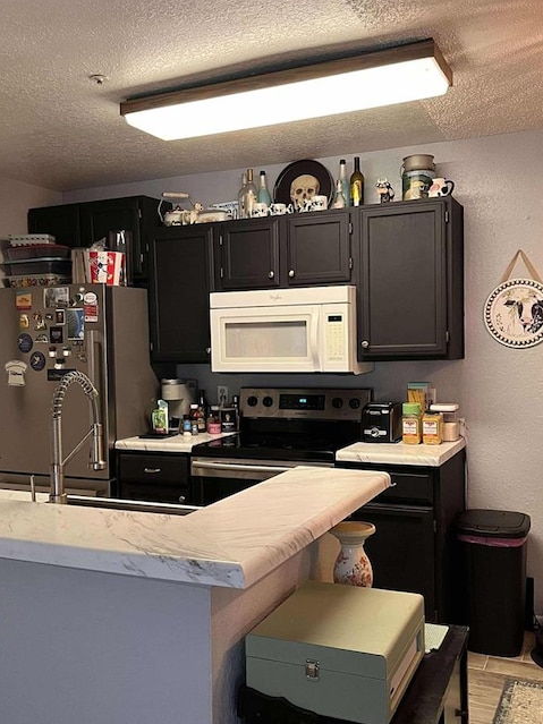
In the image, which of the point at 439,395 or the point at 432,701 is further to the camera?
the point at 439,395

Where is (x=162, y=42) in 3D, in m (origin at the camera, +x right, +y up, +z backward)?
(-0.37, 1.09, -2.55)

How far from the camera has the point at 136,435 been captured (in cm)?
429

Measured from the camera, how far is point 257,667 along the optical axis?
1487mm

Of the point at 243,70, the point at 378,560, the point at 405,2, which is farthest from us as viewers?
the point at 378,560

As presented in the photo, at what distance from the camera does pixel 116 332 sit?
4.14m

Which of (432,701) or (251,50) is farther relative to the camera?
(251,50)

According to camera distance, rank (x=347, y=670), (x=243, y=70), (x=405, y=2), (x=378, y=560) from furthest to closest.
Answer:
(x=378, y=560)
(x=243, y=70)
(x=405, y=2)
(x=347, y=670)

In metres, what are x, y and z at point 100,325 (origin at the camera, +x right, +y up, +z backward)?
(-0.95, 0.20, -4.11)

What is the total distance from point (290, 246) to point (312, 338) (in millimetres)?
520

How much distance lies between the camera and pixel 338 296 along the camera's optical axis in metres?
3.84

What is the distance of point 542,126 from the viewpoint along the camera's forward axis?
3751 millimetres

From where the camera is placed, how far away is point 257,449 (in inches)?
154

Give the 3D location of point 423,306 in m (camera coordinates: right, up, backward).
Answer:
(0.76, 0.28, -3.75)

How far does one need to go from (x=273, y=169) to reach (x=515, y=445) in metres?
2.08

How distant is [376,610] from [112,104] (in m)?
2.44

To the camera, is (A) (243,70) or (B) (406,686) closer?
(B) (406,686)

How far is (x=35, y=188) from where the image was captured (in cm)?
479

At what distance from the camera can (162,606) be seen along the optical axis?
4.76 feet

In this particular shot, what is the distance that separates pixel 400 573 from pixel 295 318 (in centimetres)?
139

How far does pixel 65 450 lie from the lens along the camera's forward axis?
4.17 m

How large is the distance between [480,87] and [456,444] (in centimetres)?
170

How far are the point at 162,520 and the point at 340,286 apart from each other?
2.52m
